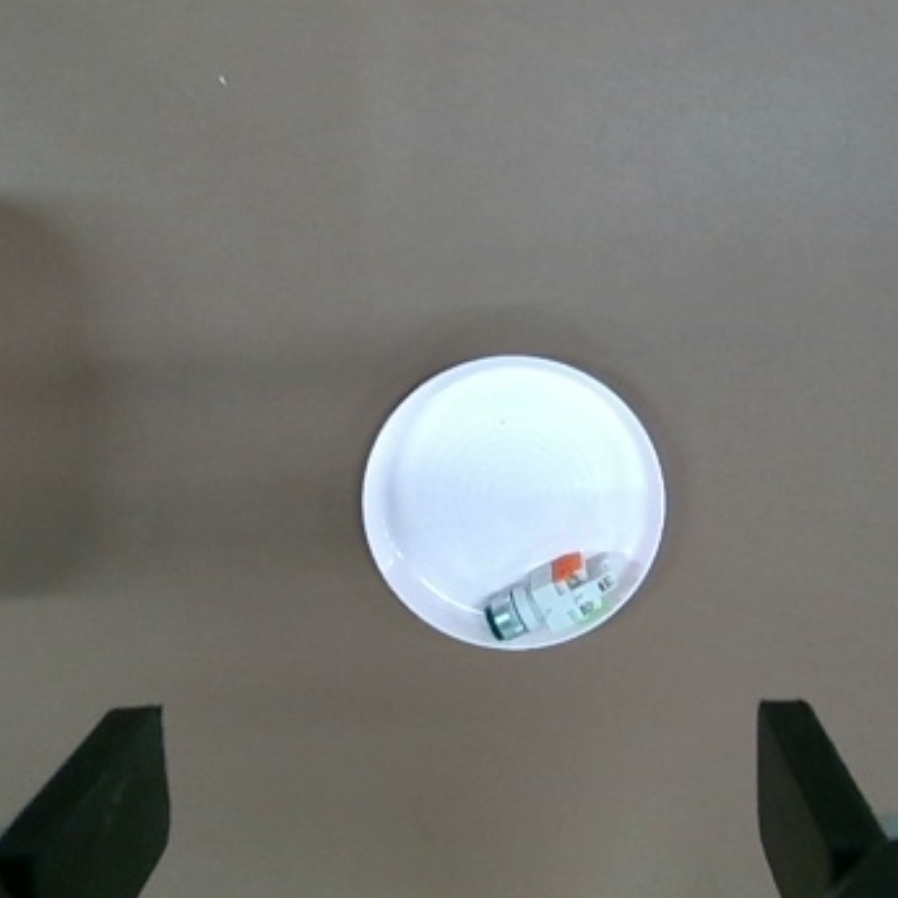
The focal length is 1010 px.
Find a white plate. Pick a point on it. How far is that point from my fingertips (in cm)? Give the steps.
Where the fingertips would meet: pixel (462, 722), depth ≈ 16.4 cm
White plate: pixel (514, 462), depth ≈ 62.7 cm
Forward = object depth - fingertip depth = 62.7 - 16.4 = 46.3 cm
Right of the fingertips ≈ 0.2 cm
Down from the fingertips ≈ 0.6 cm
Straight-line distance = √(forward² + right² + down²) = √(46.3² + 0.2² + 0.6²) = 46.3 cm
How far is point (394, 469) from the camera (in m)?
0.626
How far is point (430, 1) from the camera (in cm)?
59.6
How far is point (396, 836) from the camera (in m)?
0.665
